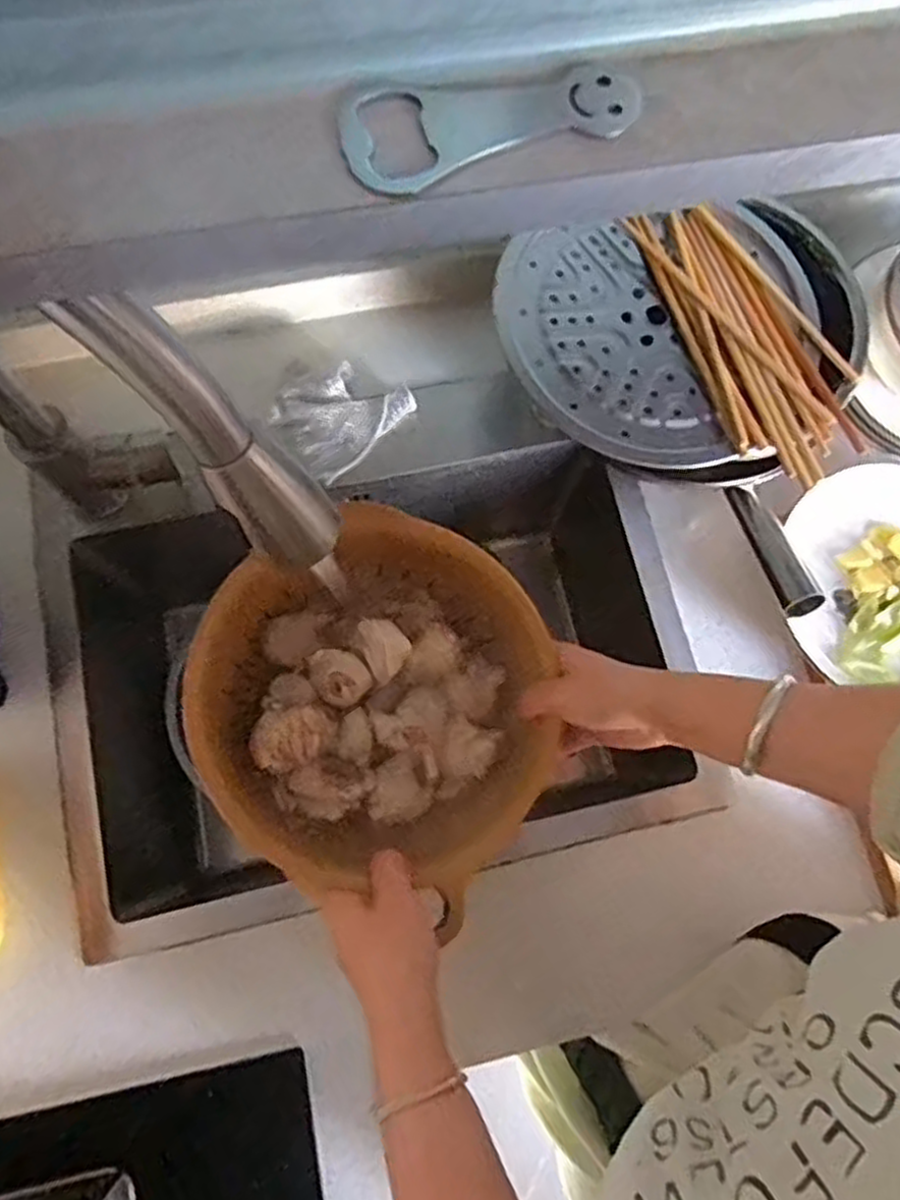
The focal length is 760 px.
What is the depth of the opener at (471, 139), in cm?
19.9
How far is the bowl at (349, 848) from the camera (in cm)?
50.6
